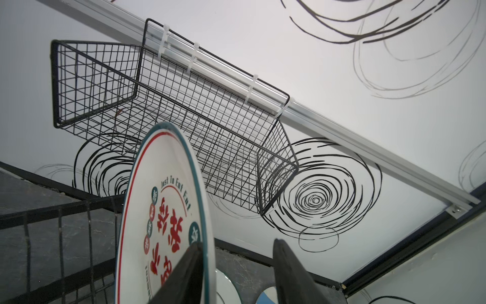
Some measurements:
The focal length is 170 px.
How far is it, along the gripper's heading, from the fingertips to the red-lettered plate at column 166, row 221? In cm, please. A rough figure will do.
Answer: Roughly 4 centimeters.
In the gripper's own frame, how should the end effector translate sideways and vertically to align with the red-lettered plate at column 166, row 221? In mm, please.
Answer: The gripper should go 62 millimeters left and 26 millimeters down.
